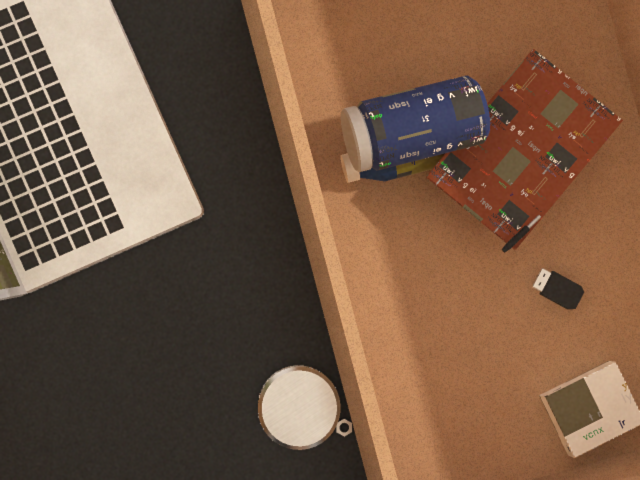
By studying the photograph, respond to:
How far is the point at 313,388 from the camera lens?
1.141 metres

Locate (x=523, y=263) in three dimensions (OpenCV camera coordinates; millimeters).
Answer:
(218, 25, 1195)

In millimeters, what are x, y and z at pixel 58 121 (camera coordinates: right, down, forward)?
(-274, -124, 1168)

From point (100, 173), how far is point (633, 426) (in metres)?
0.617

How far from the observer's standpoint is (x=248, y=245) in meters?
1.183

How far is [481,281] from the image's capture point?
119.1 centimetres

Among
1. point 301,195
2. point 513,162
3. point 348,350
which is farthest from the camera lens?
point 513,162

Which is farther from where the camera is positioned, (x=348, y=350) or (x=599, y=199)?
(x=599, y=199)

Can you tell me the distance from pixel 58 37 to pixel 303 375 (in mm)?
439

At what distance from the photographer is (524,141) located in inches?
44.88

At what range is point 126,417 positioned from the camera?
1163 mm

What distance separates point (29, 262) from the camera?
1156 millimetres

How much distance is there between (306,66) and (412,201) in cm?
18.4

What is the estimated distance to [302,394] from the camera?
1.140m

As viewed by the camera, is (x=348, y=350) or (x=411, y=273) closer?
(x=348, y=350)

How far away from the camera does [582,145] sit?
1137 millimetres

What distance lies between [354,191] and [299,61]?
15.2 centimetres
